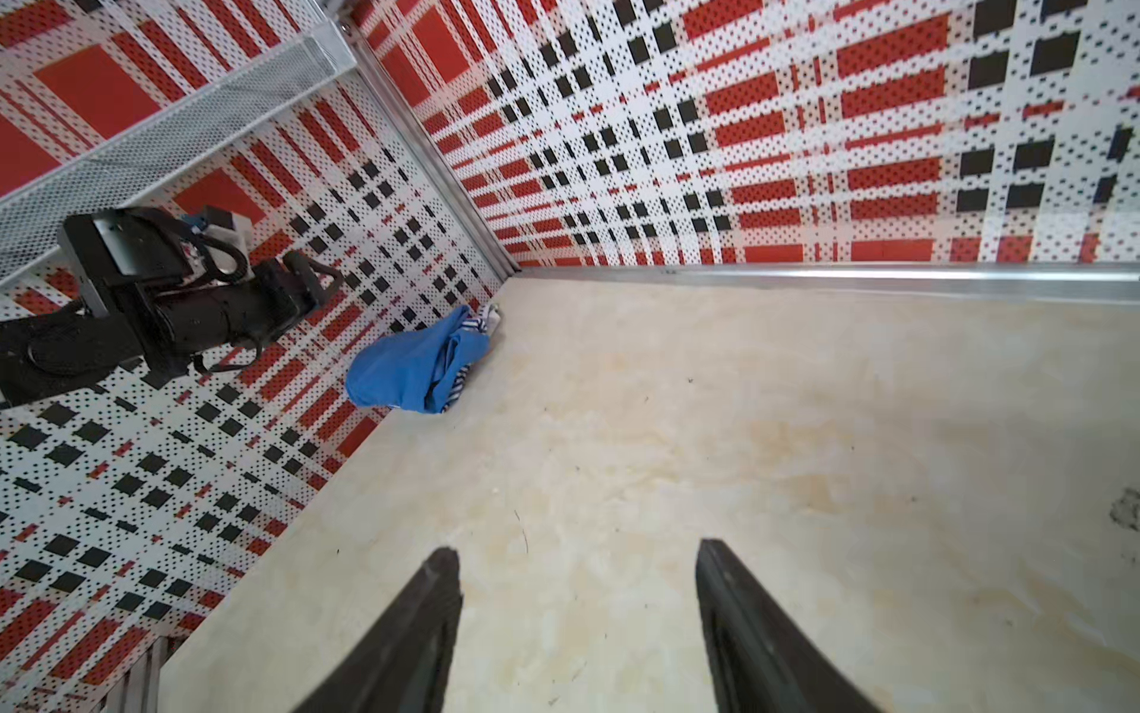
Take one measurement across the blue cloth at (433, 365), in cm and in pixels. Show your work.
Real size: about 23.4 cm
Edges: (350, 399), (488, 344)
Size in the image = sqrt((488 - 350)^2 + (399 - 344)^2) = 149 px
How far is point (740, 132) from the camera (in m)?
0.408
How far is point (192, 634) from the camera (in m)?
0.518
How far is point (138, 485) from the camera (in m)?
0.516
